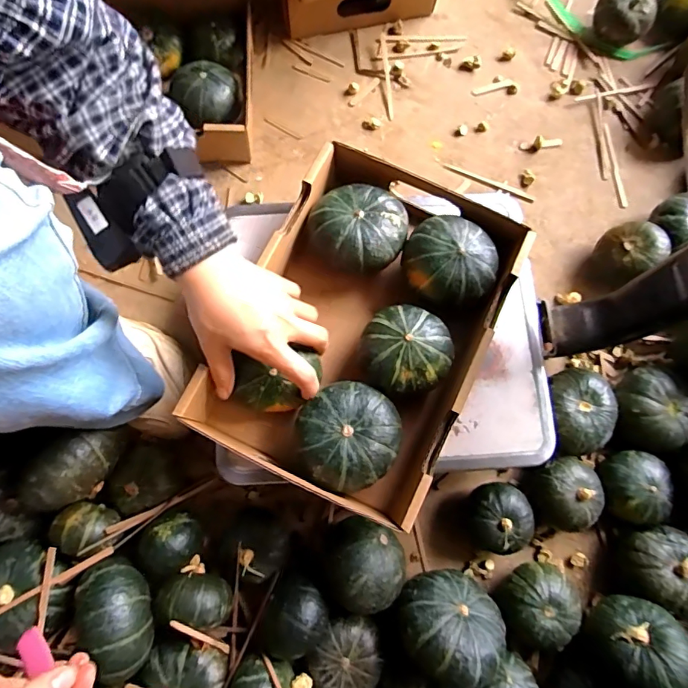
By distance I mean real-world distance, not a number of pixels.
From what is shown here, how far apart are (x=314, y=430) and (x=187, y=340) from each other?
0.26 metres

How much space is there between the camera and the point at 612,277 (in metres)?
0.57

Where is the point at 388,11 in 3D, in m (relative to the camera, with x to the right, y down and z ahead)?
(0.063, -0.472, 0.672)

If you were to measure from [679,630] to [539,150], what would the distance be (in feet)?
1.85

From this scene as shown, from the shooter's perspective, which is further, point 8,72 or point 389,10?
point 389,10

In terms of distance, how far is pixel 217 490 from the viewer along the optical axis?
0.53 m

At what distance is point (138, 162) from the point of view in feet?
1.05

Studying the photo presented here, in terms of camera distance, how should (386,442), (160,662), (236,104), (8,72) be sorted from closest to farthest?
(8,72) < (386,442) < (160,662) < (236,104)

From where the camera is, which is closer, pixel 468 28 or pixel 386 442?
pixel 386 442

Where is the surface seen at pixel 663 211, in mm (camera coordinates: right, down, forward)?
(386, -160, 571)

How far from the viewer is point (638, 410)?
0.51m

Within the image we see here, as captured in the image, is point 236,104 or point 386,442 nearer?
point 386,442

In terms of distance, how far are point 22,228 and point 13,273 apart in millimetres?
25

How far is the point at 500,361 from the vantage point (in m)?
0.49

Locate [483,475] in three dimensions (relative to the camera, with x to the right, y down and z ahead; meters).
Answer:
(0.159, 0.151, 0.541)

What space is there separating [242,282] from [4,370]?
0.587ft

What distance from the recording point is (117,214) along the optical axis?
34.3 centimetres

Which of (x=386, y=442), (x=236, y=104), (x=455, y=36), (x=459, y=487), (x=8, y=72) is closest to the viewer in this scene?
(x=8, y=72)

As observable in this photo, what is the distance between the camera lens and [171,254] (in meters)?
0.34

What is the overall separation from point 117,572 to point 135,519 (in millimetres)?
49

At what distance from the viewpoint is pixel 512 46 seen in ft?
2.23

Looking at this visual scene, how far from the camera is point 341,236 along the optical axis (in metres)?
0.45

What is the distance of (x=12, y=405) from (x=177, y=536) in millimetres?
255
